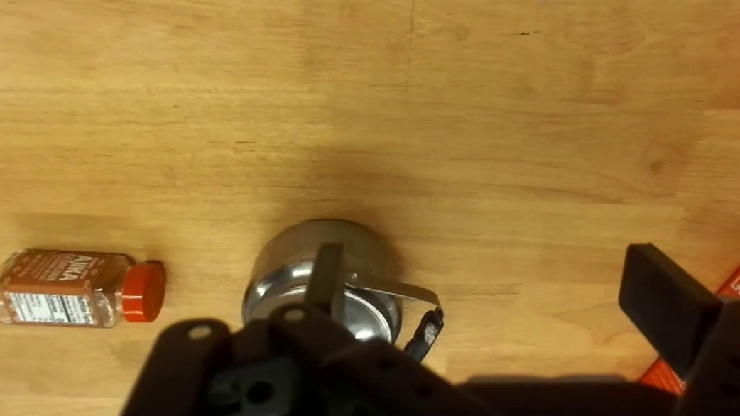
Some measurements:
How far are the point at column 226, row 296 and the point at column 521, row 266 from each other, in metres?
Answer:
Roughly 0.239 m
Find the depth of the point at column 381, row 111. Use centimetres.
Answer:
Roughly 34.4 cm
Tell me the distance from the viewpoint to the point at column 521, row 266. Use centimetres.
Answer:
Roughly 41.2 cm
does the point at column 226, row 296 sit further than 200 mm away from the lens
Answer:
Yes
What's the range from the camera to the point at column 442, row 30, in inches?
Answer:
Roughly 12.4 in
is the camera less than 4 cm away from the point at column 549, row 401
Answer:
No
